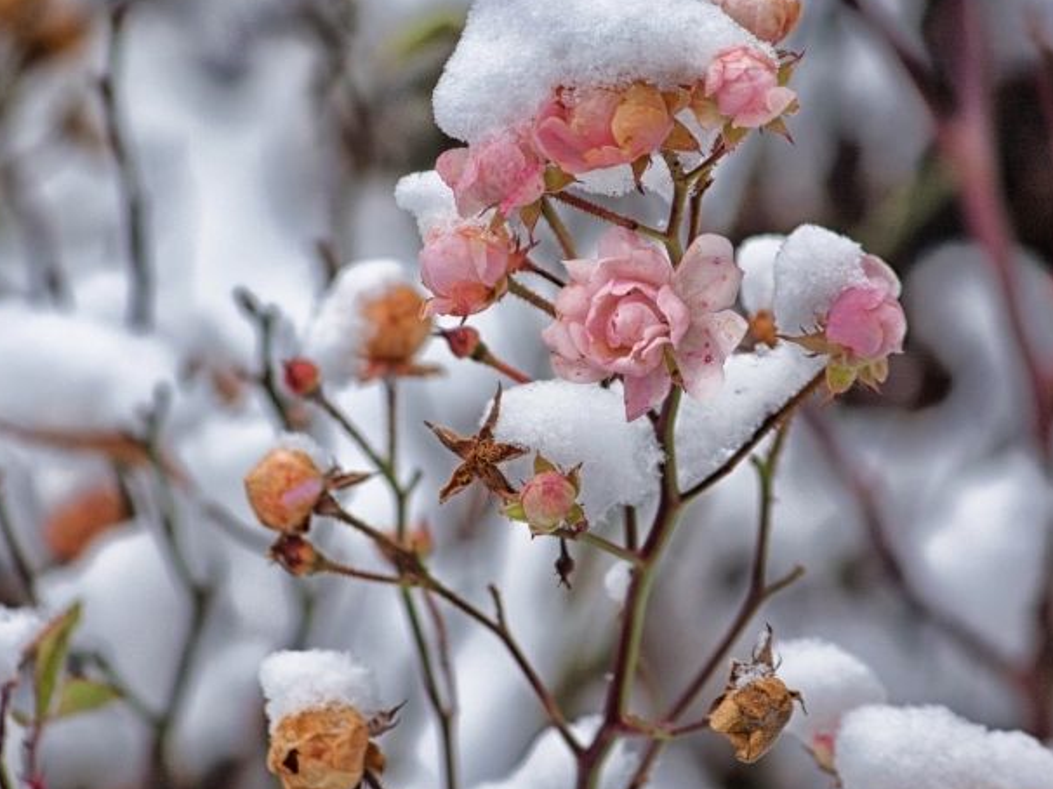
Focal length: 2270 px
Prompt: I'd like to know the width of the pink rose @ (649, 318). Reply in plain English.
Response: Roughly 3.2 cm.

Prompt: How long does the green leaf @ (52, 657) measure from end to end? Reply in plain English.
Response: I make the green leaf @ (52, 657) about 2.4 cm.

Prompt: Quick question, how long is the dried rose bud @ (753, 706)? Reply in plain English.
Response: Looks like 2.2 cm.

